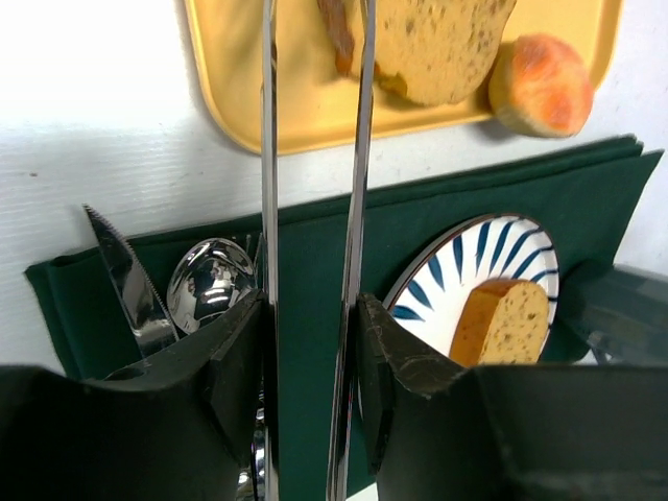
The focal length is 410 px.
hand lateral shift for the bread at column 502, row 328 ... Right 5.2 inches.
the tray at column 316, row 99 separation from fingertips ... 4.2 inches.
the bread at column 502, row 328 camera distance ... 11.5 inches.
